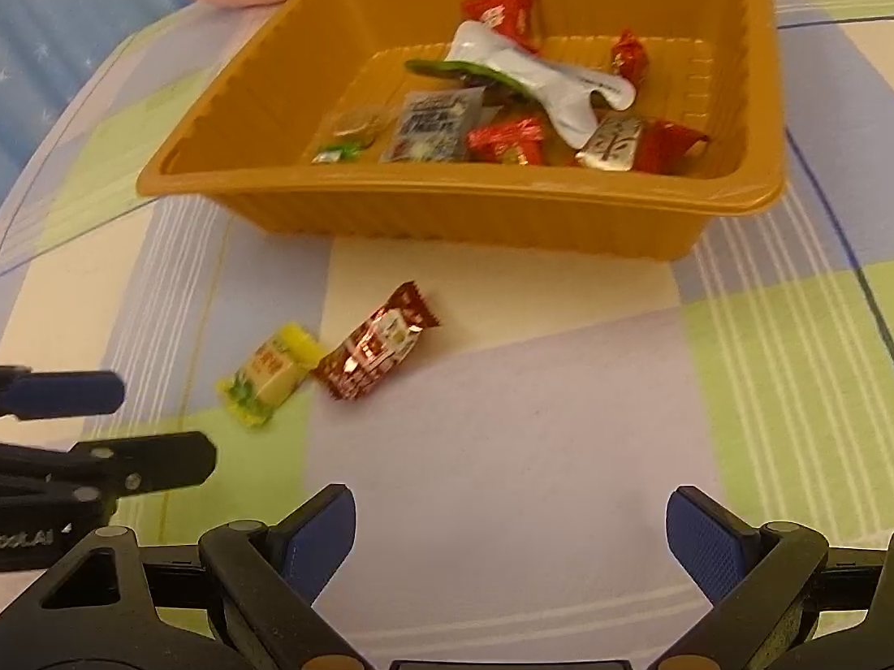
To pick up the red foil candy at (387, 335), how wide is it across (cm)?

approx. 2.1 centimetres

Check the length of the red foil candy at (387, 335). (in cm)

approx. 5.0 centimetres

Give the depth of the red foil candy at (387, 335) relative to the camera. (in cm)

approx. 22.2 centimetres

